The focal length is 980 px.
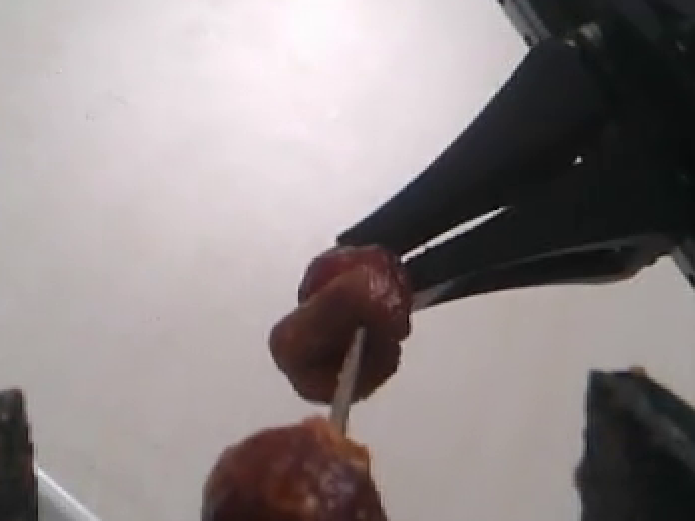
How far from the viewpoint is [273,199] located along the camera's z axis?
44.9 centimetres

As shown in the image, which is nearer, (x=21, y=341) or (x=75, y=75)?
(x=21, y=341)

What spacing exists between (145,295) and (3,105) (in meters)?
0.092

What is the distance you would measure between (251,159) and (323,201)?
1.69 inches

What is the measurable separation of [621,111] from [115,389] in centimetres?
22.2

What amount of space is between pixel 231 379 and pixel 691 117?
9.30 inches

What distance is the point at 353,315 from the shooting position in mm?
173

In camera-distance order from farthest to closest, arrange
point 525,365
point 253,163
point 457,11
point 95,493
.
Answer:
point 457,11 → point 525,365 → point 253,163 → point 95,493

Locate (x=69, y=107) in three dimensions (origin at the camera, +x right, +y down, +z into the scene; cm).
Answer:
(-11.4, -6.2, 39.4)

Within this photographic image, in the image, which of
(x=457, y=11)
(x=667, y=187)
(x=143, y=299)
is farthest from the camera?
(x=457, y=11)

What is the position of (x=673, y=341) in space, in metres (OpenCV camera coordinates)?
(0.200, 0.049, 0.629)

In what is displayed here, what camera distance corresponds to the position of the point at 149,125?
0.418 meters

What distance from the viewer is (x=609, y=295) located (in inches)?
23.72

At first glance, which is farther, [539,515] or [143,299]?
[539,515]

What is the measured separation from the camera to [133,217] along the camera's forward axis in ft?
1.290

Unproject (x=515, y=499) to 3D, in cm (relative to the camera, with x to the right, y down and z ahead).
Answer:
(7.8, 11.1, 47.6)

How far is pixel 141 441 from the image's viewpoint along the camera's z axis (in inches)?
14.04

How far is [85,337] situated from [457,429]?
0.623 ft

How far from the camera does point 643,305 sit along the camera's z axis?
62.4cm

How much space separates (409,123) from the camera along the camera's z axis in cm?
54.3

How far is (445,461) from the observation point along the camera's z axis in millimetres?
455

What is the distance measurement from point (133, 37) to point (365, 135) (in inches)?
5.40

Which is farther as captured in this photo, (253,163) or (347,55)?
(347,55)
